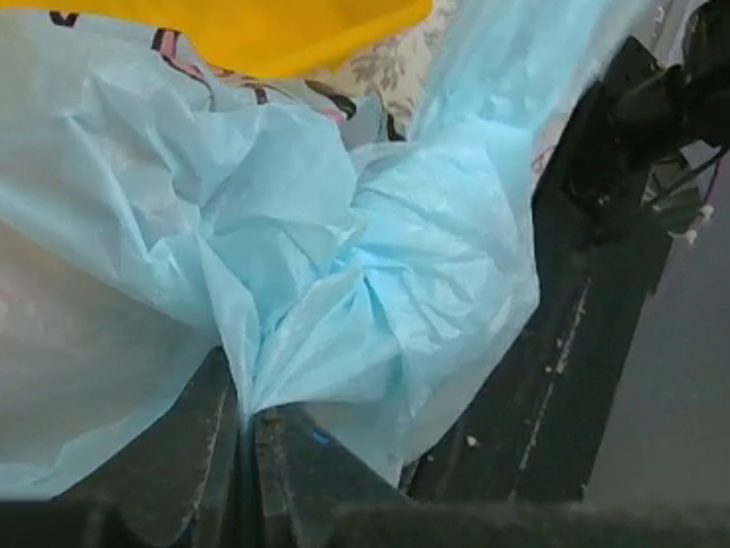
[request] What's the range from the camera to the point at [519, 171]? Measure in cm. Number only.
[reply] 15.6
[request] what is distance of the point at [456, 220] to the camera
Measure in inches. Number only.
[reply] 5.7
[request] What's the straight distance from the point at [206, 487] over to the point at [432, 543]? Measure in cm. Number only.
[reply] 5.3
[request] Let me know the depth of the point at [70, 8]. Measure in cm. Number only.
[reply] 42.2
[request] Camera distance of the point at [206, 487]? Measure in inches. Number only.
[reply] 3.2
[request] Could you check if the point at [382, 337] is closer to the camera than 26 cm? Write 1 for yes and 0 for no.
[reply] 1
